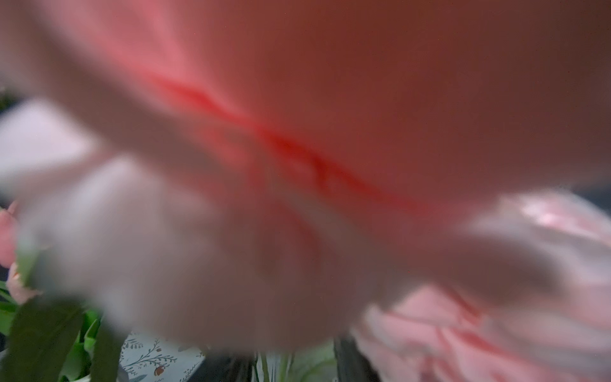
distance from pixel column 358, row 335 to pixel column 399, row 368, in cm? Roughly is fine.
8 centimetres
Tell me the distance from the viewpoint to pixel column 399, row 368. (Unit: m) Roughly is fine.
0.12 metres
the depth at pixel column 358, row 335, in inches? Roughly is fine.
3 inches
